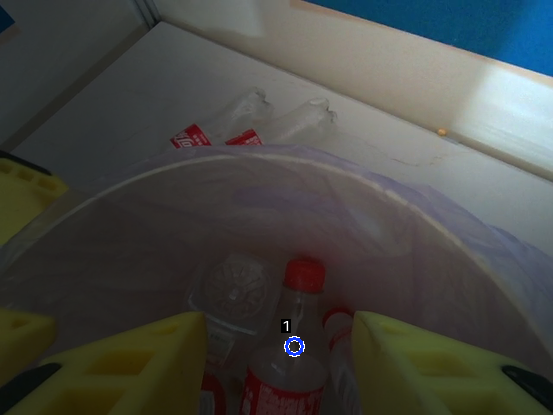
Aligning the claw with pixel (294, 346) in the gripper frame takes 0.5 inches to the right and 5.1 inches down.
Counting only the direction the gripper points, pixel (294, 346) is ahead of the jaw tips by 4.2 inches.
